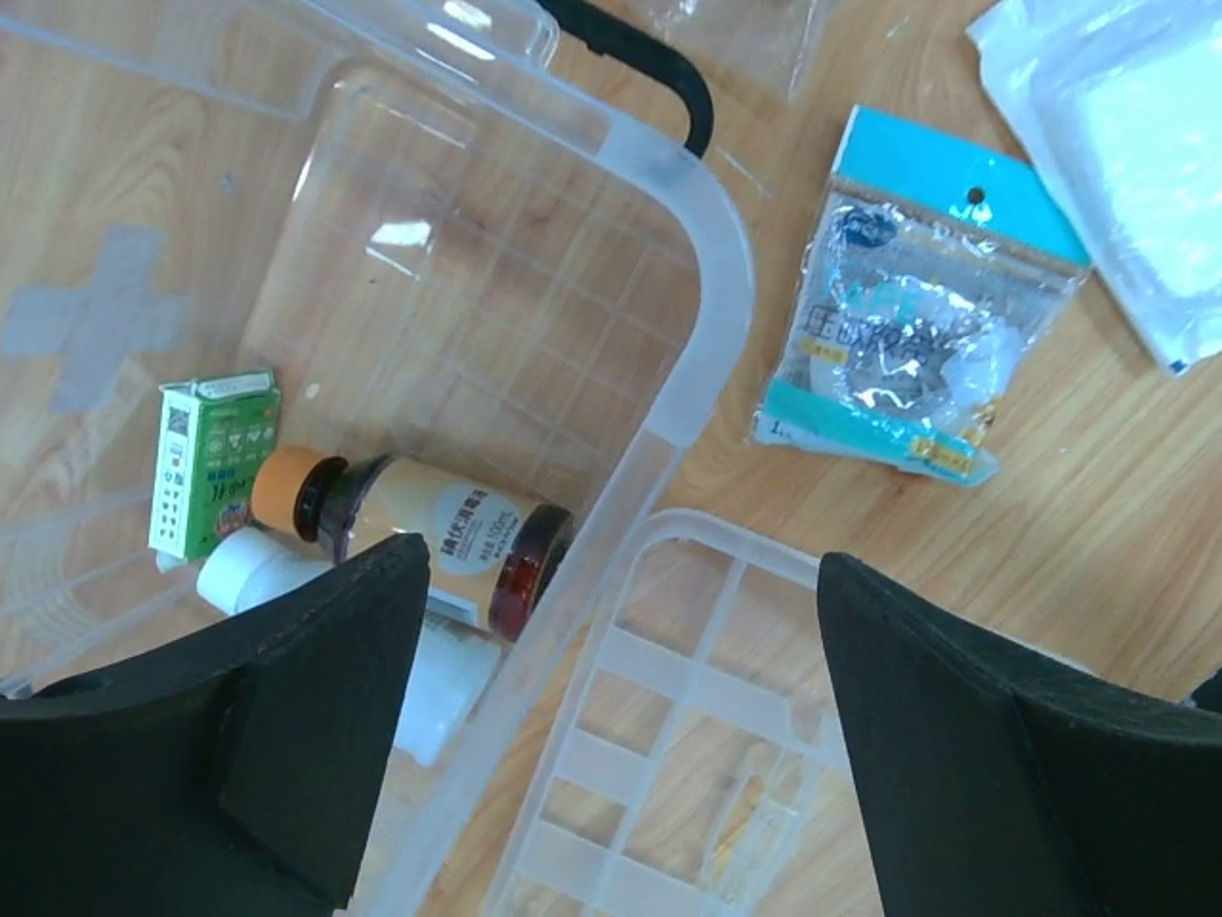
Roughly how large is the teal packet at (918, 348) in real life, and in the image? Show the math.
Physical size ≈ 9.0 cm
Edge pixels: (883, 461), (983, 148)
Size in pixels = sqrt((983 - 883)^2 + (461 - 148)^2) = 329 px
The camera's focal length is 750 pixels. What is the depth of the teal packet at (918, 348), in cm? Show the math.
Depth = focal length * physical size / size in pixels = 750 * 9.0 / 329 = 20.5 cm
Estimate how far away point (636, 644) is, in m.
0.264
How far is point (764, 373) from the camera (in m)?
0.236
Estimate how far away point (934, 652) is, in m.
0.091
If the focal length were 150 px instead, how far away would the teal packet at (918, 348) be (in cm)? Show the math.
Depth = focal length * physical size / size in pixels = 150 * 9.0 / 329 = 4.1 cm
